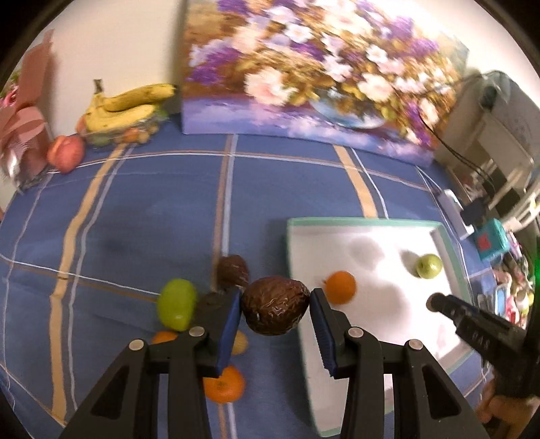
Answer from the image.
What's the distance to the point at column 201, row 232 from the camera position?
0.235 metres

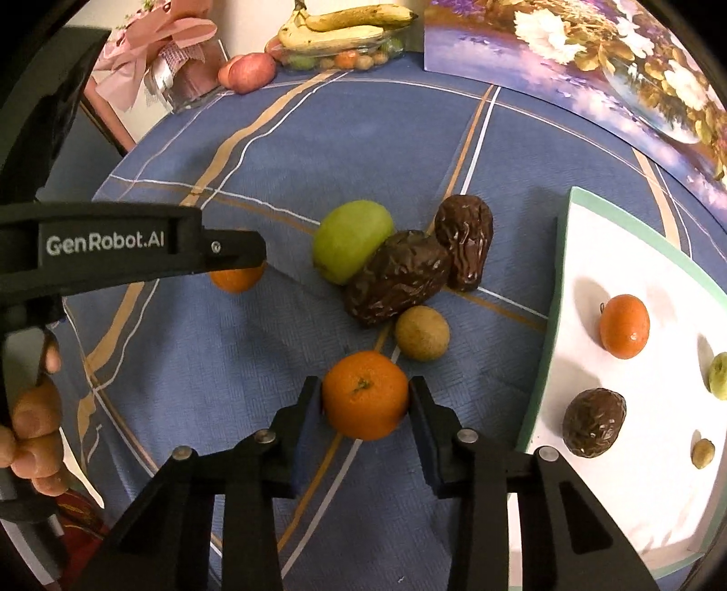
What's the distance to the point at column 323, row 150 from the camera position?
0.205 metres

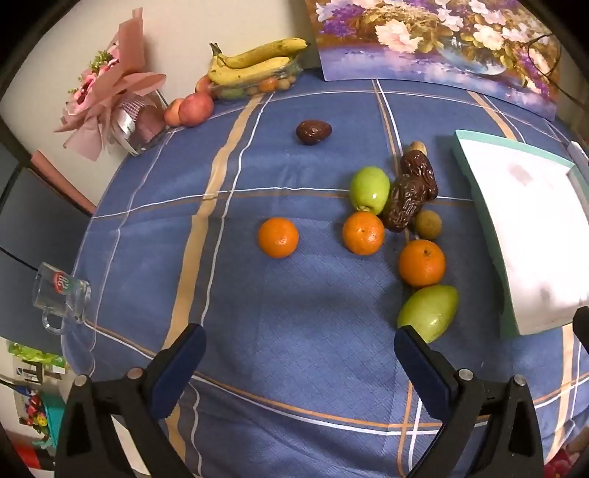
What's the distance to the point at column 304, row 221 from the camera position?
0.218 metres

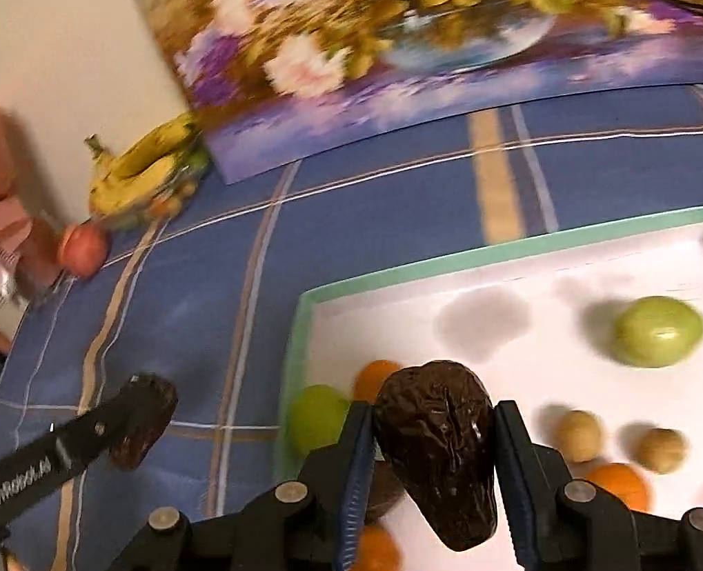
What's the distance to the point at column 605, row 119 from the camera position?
0.306 metres

